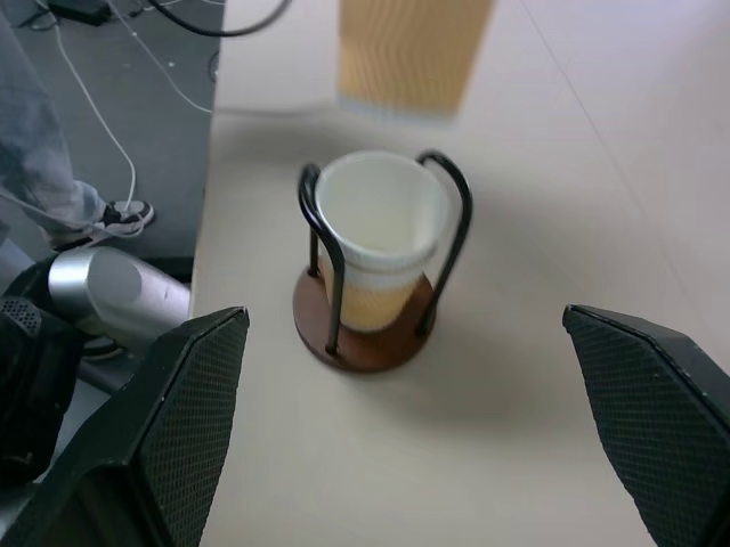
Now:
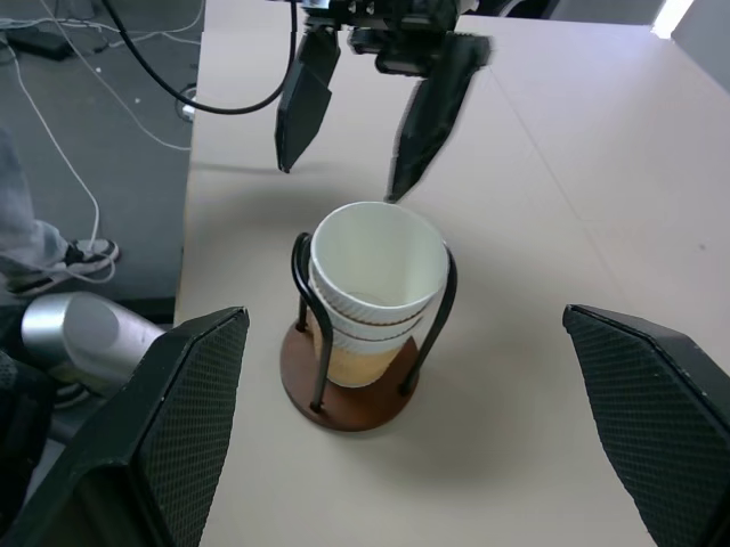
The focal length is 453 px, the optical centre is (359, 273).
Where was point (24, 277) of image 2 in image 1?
[66, 235]
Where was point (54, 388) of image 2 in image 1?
[81, 340]
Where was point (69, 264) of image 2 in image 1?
[107, 224]
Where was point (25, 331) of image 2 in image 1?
[52, 284]
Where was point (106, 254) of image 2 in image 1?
[142, 215]
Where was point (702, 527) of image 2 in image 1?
on the gripper
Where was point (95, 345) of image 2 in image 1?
[119, 298]
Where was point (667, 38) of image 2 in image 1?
out of view
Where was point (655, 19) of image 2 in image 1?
out of view
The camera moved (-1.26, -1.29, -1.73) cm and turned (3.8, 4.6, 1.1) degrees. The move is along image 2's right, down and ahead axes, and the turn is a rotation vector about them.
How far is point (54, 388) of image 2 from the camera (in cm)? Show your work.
In image 1: (81, 340)
Lens distortion: small
Corrected for the turn = (81, 340) rotated by (-3.8, -4.6, -1.1) degrees = (26, 382)
Disparity in x = 26 − 54 = -28 px
Pixels from centre = 26 − 359 = -333 px
Depth = (focal length × move right − pixels from centre × move ahead) ÷ disparity = (453 × (-1.26) − (-333) × (-1.73)) ÷ (-28) = (-570.78 − 576.09) ÷ (-28) = -1146.87 ÷ (-28) = 41.0 cm
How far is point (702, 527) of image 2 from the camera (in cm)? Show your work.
In image 1: it moves with the camera, so can't triangulate
Estimated depth ≈ 6.6 cm
